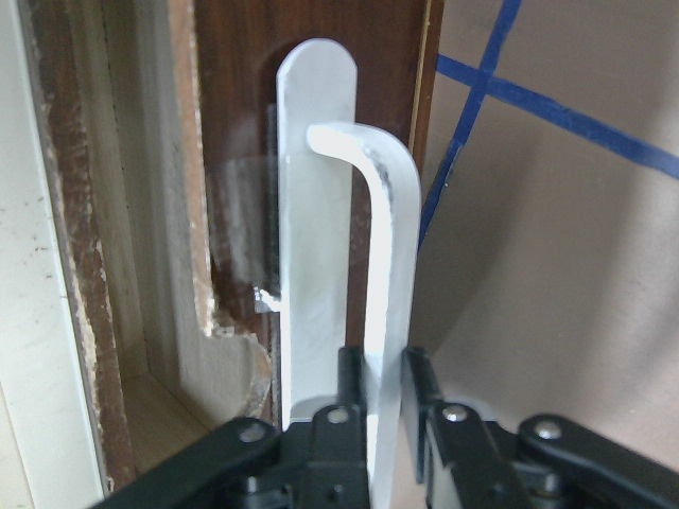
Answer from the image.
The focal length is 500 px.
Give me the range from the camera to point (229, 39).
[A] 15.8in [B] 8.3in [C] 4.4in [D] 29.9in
C
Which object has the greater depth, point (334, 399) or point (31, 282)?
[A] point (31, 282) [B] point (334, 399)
A
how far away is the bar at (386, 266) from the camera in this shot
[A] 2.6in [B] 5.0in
B
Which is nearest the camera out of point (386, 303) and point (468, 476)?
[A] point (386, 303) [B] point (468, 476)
B
